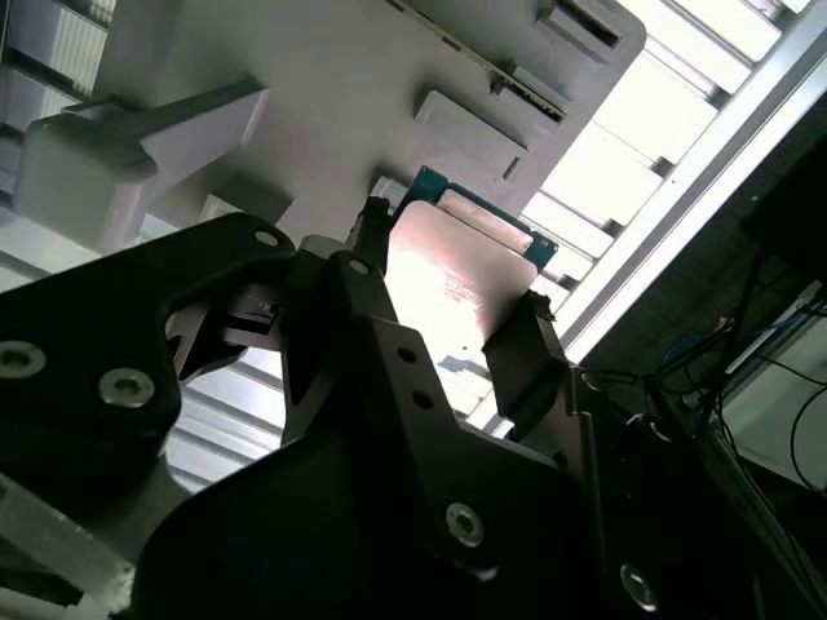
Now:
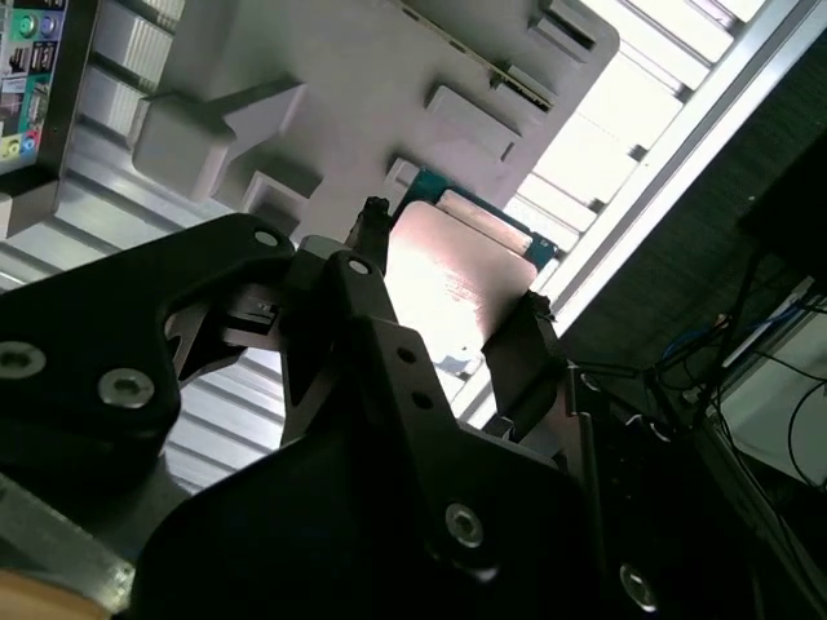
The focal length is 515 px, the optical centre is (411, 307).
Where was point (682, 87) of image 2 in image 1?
[717, 90]
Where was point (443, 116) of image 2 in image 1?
[435, 127]
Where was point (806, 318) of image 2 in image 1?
[810, 322]
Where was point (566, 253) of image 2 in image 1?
[578, 281]
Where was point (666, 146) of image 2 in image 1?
[696, 160]
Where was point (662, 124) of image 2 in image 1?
[692, 135]
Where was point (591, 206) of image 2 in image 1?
[606, 227]
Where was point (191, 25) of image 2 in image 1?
[128, 18]
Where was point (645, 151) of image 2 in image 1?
[671, 166]
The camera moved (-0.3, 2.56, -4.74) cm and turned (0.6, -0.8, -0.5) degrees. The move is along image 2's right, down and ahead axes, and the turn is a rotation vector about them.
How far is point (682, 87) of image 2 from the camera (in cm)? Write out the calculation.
In image 1: (717, 90)
Lens distortion: small
With the camera's turn undone = (717, 90) rotated by (-0.6, 0.8, 0.5) degrees = (727, 97)
Parallax in x = 727 - 682 = 45 px
Pixels from centre = 727 - 411 = 316 px
Depth = (focal length · move right - pixels from centre · move ahead) / parallax = (515 · (-0.3) - 316 · (-4.74)) / 45 = (-154.5 - (-1497.84)) / 45 = 1343.34 / 45 = 29.9 cm
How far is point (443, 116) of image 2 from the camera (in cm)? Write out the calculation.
In image 1: (435, 127)
Lens distortion: small
With the camera's turn undone = (435, 127) rotated by (-0.6, 0.8, 0.5) degrees = (444, 133)
Parallax in y = 133 - 116 = 17 px
Pixels from centre = 133 - 307 = -174 px
Depth = (focal length · move down - pixels from centre · move ahead) / parallax = (515 · 2.56 - (-174) · (-4.74)) / 17 = (1318.4 - 824.76) / 17 = 493.64 / 17 = 29.0 cm
